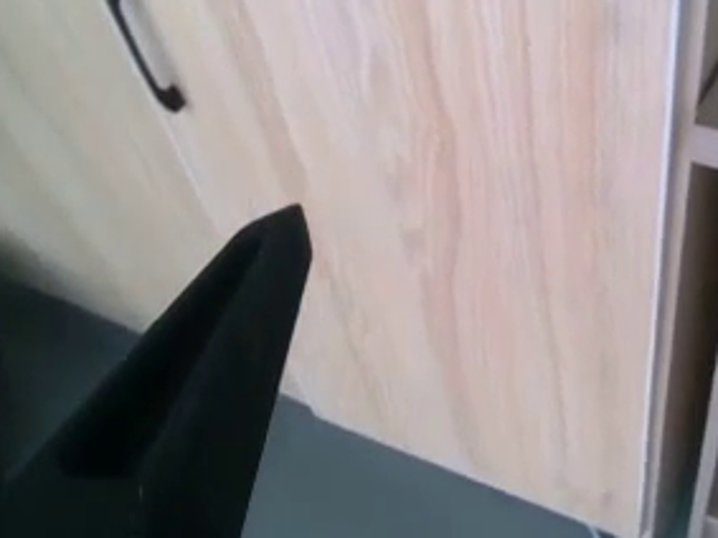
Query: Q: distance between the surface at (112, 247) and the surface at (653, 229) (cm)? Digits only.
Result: 66.4
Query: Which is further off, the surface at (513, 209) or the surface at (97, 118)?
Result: surface at (97, 118)
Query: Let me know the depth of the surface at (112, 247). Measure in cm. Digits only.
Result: 99.7
